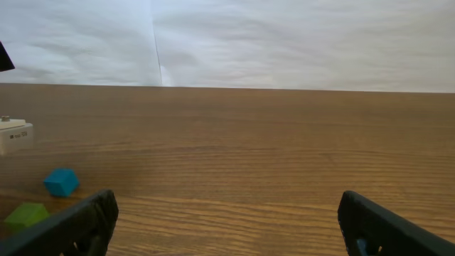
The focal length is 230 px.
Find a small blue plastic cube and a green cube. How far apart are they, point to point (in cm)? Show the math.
Small blue plastic cube: at (60, 181), depth ≈ 31.1 cm
Green cube: at (30, 212), depth ≈ 26.4 cm
Difference across the image ≈ 2.5 cm
Depth difference = 31.1 - 26.4 = 4.7 cm
Total distance = sqrt(difference across the image^2 + depth difference^2) = sqrt(2.5^2 + 4.7^2) = 5.3 cm
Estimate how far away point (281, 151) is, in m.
0.406
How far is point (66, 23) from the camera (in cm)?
57.8
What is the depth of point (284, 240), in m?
0.268
